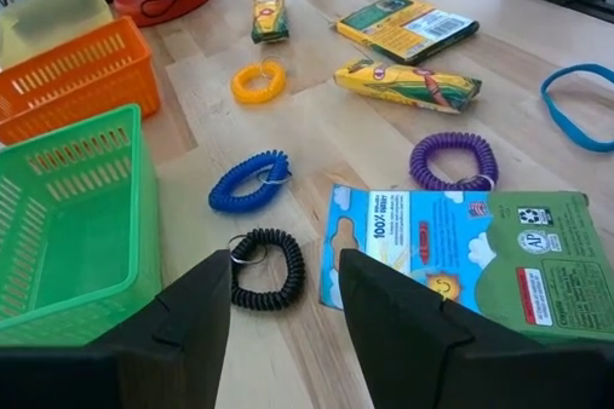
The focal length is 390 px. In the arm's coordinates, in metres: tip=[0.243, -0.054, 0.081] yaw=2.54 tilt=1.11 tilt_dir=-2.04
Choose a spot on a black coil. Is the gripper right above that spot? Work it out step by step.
Black coil: at (274, 300)
Going straight down, the gripper lands at: (328, 376)
Offset right in the image ≈ -0.023 m
Offset up in the image ≈ 0.037 m
Image right, in the arm's axes = (cos(yaw), sin(yaw)) = (cos(2.54), sin(2.54)) = (-0.824, 0.566)
Image up, in the arm's axes = (-sin(yaw), cos(yaw)) = (-0.566, -0.824)
Move = offset right · image right + offset up · image up = -0.023 · (-0.824, 0.566) + 0.037 · (-0.566, -0.824) = (-0.002, -0.044) m
Goal = tip + move = (0.243, -0.054) + (-0.002, -0.044) = (0.241, -0.098) m
Length of the move = √((-0.002)² + (-0.044)²) = 0.044 m
Lined up (within 0.02 m)? 0.044 ≥ 0.02, so no
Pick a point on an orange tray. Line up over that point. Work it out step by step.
Orange tray: at (112, 58)
Going straight down, the gripper lands at: (328, 376)
Offset right in the image ≈ -0.180 m
Offset up in the image ≈ 0.318 m
Image right, in the arm's axes = (cos(yaw), sin(yaw)) = (cos(2.54), sin(2.54)) = (-0.824, 0.566)
Image up, in the arm's axes = (-sin(yaw), cos(yaw)) = (-0.566, -0.824)
Move = offset right · image right + offset up · image up = -0.180 · (-0.824, 0.566) + 0.318 · (-0.566, -0.824) = (-0.032, -0.364) m
Goal = tip + move = (0.243, -0.054) + (-0.032, -0.364) = (0.211, -0.418) m
Length of the move = √((-0.032)² + (-0.364)²) = 0.365 m
Already lined up (within 0.02 m)? 0.365 ≥ 0.02, so no
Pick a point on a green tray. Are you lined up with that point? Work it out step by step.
Green tray: at (50, 275)
Going straight down, the gripper lands at: (328, 376)
Offset right in the image ≈ -0.177 m
Offset up in the image ≈ 0.078 m
Image right, in the arm's axes = (cos(yaw), sin(yaw)) = (cos(2.54), sin(2.54)) = (-0.824, 0.566)
Image up, in the arm's axes = (-sin(yaw), cos(yaw)) = (-0.566, -0.824)
Move = offset right · image right + offset up · image up = -0.177 · (-0.824, 0.566) + 0.078 · (-0.566, -0.824) = (0.102, -0.164) m
Goal = tip + move = (0.243, -0.054) + (0.102, -0.164) = (0.345, -0.218) m
Length of the move = √(0.102² + (-0.164)²) = 0.193 m
Lined up (within 0.02 m)? 0.193 ≥ 0.02, so no
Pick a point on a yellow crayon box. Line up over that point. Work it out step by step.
Yellow crayon box: at (419, 87)
Going straight down, the gripper lands at: (328, 376)
Offset right in the image ≈ 0.086 m
Offset up in the image ≈ 0.173 m
Image right, in the arm's axes = (cos(yaw), sin(yaw)) = (cos(2.54), sin(2.54)) = (-0.824, 0.566)
Image up, in the arm's axes = (-sin(yaw), cos(yaw)) = (-0.566, -0.824)
Move = offset right · image right + offset up · image up = 0.086 · (-0.824, 0.566) + 0.173 · (-0.566, -0.824) = (-0.169, -0.094) m
Goal = tip + move = (0.243, -0.054) + (-0.169, -0.094) = (0.074, -0.148) m
Length of the move = √((-0.169)² + (-0.094)²) = 0.193 m
Already lined up (within 0.02 m)? 0.193 ≥ 0.02, so no
